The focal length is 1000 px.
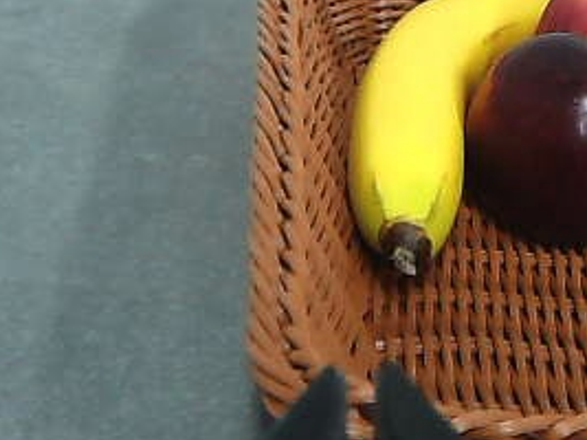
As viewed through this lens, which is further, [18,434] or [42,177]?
[42,177]

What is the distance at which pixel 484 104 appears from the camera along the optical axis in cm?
31.6

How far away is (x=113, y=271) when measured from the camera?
1.056ft

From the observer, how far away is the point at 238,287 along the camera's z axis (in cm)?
31.9

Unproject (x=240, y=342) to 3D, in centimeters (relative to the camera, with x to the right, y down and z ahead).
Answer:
(-1.5, 3.6, 29.9)

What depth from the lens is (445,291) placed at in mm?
306

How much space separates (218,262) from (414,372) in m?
0.080

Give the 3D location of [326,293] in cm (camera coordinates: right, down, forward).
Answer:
(0.8, 1.8, 25.0)

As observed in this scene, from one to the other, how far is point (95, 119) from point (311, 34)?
9.4 cm

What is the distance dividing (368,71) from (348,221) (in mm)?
68

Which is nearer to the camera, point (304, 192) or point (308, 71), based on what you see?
point (304, 192)

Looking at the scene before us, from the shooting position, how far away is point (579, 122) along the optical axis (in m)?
0.295

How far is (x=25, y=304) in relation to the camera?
308mm

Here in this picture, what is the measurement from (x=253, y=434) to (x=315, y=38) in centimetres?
15.1

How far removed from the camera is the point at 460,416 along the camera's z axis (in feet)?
0.650

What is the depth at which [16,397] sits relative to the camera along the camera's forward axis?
0.279 meters

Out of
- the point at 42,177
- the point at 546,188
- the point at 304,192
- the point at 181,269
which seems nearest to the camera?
the point at 304,192

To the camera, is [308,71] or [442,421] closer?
[442,421]

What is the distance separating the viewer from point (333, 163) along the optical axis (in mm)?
308

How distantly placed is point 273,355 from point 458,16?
20.0 cm

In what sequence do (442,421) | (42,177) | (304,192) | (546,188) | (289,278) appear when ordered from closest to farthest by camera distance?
(442,421) < (289,278) < (304,192) < (546,188) < (42,177)

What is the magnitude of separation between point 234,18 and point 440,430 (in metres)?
0.390

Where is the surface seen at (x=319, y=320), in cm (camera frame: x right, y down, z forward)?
(0.6, 2.3, 23.0)
